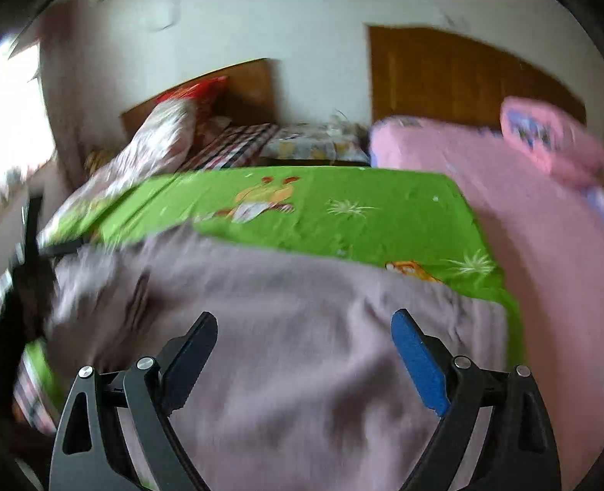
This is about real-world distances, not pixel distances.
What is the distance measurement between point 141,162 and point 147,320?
3.929ft

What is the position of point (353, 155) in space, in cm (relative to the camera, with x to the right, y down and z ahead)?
(23.7, -41.8, 103.4)

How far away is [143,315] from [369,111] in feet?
4.84

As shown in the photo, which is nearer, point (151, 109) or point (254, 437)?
point (254, 437)

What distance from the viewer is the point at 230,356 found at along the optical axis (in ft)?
0.61

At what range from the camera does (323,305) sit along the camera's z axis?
0.21m

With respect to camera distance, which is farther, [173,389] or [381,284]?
[381,284]

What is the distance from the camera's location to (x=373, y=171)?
1.290 feet

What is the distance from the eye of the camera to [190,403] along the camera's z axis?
0.512ft

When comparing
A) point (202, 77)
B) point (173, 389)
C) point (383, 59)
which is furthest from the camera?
point (202, 77)

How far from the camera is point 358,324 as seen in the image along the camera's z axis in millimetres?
189

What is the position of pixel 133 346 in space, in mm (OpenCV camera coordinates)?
(-174, 101, 181)

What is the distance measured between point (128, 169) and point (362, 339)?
5.070ft

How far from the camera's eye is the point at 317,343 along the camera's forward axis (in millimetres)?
186

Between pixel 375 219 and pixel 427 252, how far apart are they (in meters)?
0.08

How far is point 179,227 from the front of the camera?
0.30m

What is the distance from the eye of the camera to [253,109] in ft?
4.42

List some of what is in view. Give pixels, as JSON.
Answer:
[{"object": "window", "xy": [19, 112]}]
